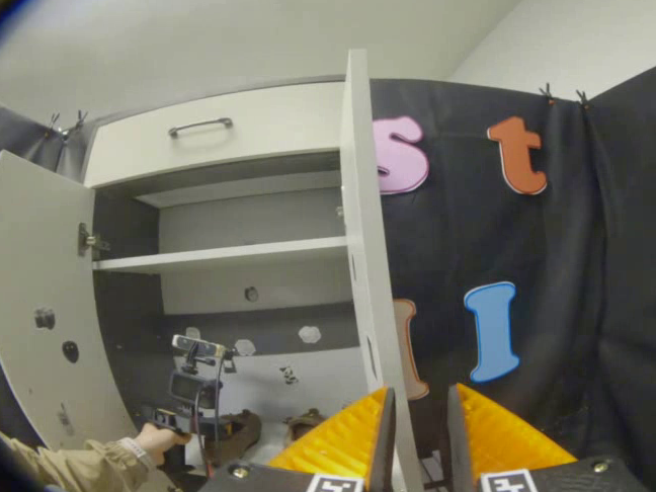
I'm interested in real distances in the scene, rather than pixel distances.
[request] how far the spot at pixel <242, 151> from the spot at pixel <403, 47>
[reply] Roughly 1945 mm.
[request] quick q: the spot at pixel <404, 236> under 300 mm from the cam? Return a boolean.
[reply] false
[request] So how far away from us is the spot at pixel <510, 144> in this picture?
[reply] Approximately 755 mm.
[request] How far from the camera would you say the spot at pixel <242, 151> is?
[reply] Roughly 455 mm from the viewpoint.
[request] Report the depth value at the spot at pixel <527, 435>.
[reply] That's 78 mm.
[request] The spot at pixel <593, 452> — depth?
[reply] Looks like 630 mm.
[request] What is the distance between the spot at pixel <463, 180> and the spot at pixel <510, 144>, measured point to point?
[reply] 213 mm
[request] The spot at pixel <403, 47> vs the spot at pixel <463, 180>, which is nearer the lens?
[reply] The spot at pixel <463, 180> sits closer.
